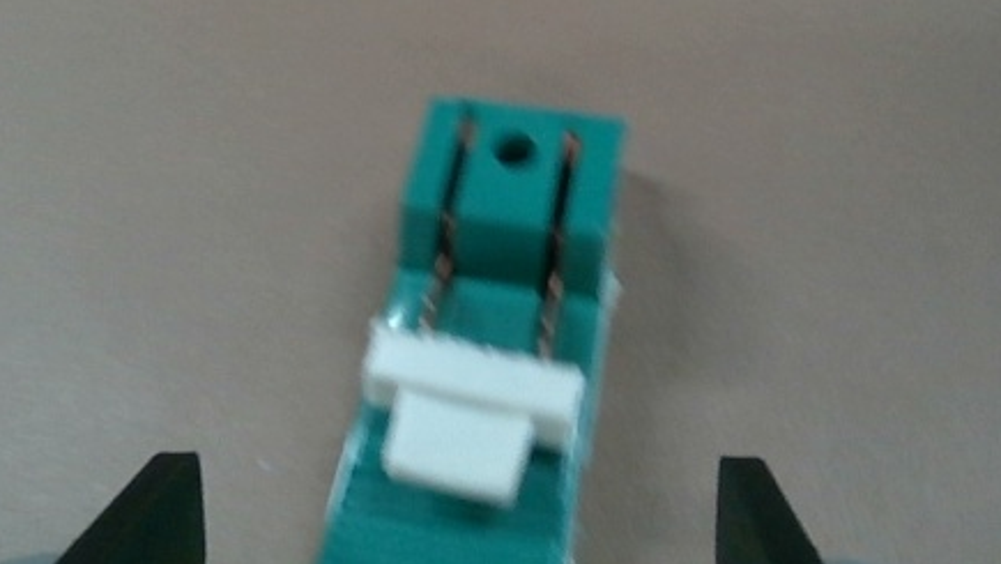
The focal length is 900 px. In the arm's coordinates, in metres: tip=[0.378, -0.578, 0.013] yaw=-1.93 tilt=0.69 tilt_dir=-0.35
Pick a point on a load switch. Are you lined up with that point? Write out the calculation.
Load switch: pixel (475, 415)
Spot straight below the gripper: (459, 508)
Error right in the image ~ 0.003 m
Error up in the image ~ 0.011 m
Image right, in the arm's axes = (cos(yaw), sin(yaw)) = (cos(-1.93), sin(-1.93)) = (-0.352, -0.936)
Image up, in the arm's axes = (-sin(yaw), cos(yaw)) = (0.936, -0.352)
Move = error right * image right + error up * image up = 0.003 * (-0.352, -0.936) + 0.011 * (0.936, -0.352) = (0.009, -0.007) m
Target = tip + move = (0.378, -0.578) + (0.009, -0.007) = (0.387, -0.585) m
Distance to move = sqrt(0.009**2 + (-0.007)**2) = 0.011 m
Lined up (within 0.02 m)? 0.011 < 0.02, so yes
